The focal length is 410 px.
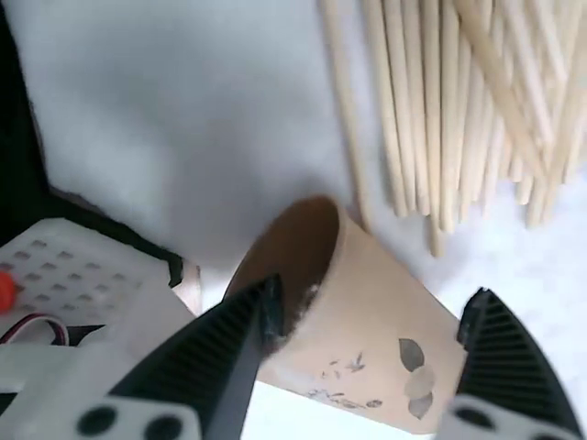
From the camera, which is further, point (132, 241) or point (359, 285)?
point (132, 241)

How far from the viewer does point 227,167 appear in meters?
0.170

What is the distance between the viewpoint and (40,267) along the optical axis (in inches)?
7.08

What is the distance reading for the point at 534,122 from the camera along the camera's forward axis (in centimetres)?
16.7

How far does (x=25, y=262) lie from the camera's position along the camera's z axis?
0.585ft

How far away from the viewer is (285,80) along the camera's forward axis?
0.160 m

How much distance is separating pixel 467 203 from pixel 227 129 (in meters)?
0.108

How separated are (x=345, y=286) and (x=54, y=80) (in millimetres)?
131

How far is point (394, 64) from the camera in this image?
15.9 cm

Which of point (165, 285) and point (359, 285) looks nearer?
point (359, 285)

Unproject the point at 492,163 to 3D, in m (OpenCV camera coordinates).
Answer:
(0.080, -0.024, 0.176)

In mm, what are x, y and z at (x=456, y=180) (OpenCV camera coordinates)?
(66, -17, 178)

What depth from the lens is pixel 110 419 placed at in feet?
0.242

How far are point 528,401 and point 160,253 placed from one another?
6.26 inches

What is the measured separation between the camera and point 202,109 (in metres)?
0.161

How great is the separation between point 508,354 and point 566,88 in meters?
0.120

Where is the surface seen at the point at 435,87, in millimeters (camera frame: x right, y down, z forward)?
(52, -52, 162)

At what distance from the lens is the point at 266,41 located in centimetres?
15.4

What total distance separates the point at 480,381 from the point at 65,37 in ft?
0.559

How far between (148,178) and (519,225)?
0.165 meters
